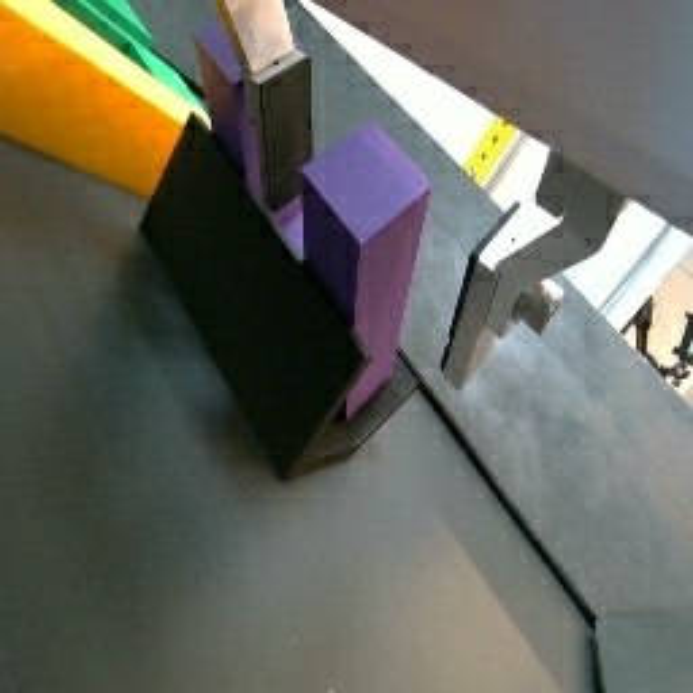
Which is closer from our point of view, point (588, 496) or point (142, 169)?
point (142, 169)

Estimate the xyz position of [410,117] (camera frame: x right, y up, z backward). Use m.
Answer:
(0.088, 0.213, -0.518)

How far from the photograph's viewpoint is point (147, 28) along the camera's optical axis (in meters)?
0.427

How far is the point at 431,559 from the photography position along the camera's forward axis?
0.202 metres

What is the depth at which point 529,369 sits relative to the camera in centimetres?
38.8

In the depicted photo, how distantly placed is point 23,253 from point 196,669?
112mm

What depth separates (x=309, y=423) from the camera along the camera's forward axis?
154 mm

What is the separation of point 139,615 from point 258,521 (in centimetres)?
4.8

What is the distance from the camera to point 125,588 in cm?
9.4

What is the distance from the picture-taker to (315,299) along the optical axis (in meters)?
0.154

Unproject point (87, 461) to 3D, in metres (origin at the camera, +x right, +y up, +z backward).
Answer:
(-0.064, -0.021, -0.107)

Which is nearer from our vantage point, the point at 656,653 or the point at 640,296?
the point at 656,653

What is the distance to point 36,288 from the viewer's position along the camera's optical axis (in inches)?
5.14

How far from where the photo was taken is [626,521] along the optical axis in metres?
0.338

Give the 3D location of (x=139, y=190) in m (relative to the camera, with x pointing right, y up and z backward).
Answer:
(-0.104, 0.063, -0.221)

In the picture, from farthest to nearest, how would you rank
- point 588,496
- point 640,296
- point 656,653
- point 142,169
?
point 640,296, point 588,496, point 656,653, point 142,169

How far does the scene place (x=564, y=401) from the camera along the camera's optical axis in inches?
14.83

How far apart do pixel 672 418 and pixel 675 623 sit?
0.483 ft

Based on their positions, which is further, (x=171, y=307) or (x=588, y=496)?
(x=588, y=496)

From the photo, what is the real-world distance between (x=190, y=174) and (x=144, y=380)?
0.262 feet

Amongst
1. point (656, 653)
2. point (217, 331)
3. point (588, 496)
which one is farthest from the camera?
point (588, 496)

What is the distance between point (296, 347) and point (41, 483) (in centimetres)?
8.4

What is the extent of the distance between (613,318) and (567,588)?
0.262m
